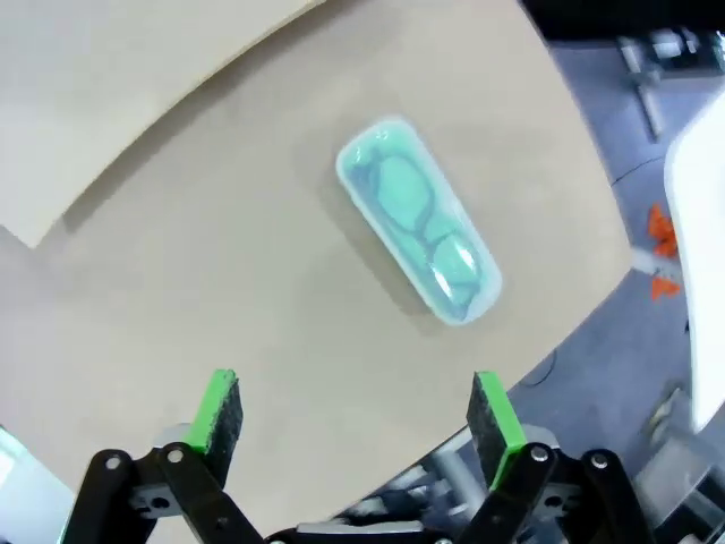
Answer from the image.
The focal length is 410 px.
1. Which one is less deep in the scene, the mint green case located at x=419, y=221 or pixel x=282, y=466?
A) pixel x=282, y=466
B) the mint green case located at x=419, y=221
B) the mint green case located at x=419, y=221
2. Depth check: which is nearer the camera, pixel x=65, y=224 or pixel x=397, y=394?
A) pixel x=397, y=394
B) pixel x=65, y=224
B) pixel x=65, y=224
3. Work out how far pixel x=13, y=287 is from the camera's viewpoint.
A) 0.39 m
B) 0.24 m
B) 0.24 m
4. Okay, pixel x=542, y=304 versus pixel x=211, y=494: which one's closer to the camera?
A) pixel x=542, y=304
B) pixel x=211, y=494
B) pixel x=211, y=494
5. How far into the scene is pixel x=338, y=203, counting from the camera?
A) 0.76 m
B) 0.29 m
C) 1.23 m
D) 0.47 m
B) 0.29 m
